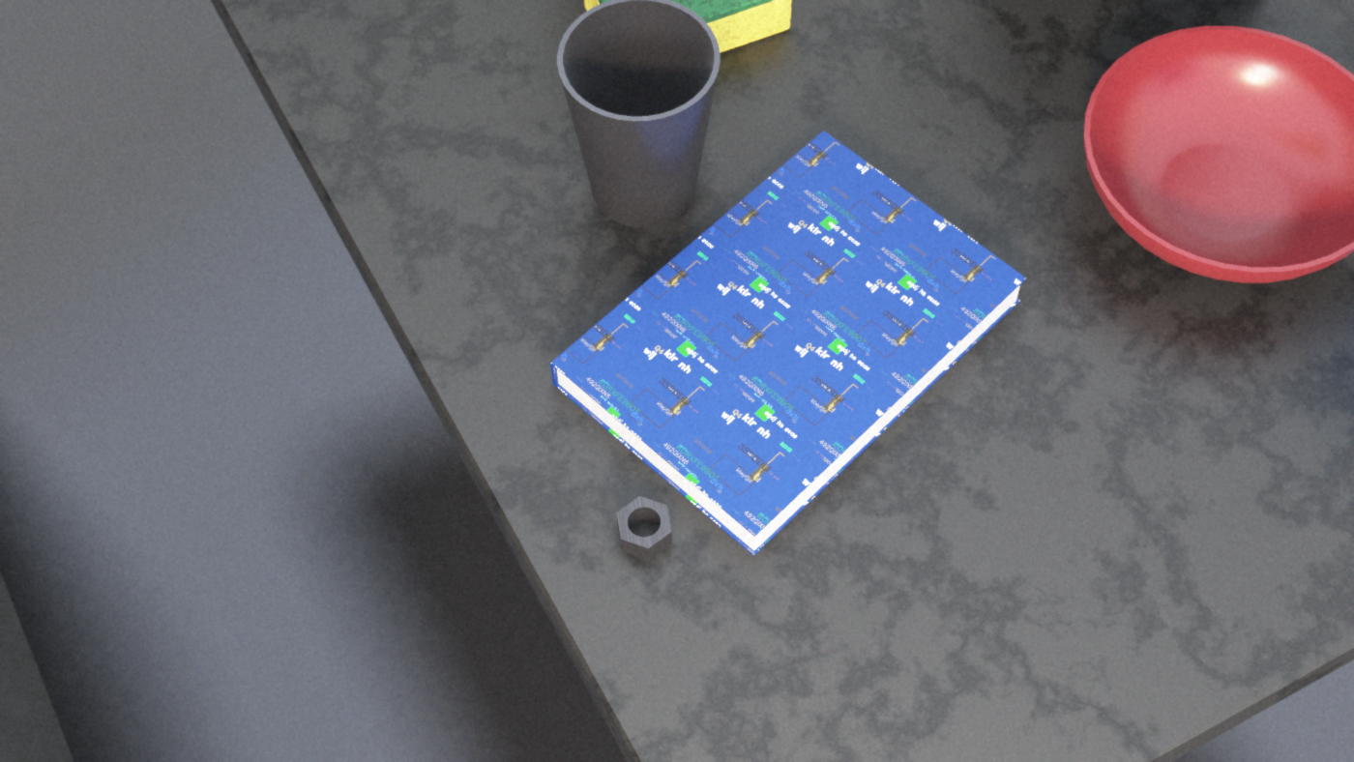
| the book seen at column 786, row 338 depth (from camera) | 97.6 centimetres |
| the nut seen at column 641, row 512 camera distance | 94.0 centimetres |
| the point at column 385, row 630 observed depth | 175.1 centimetres |
| the cup seen at column 640, row 79 range from camera | 102.7 centimetres |
| the bowl seen at column 1227, row 152 depth value | 105.9 centimetres |
| the point at column 912, row 403 camera distance | 97.9 centimetres |
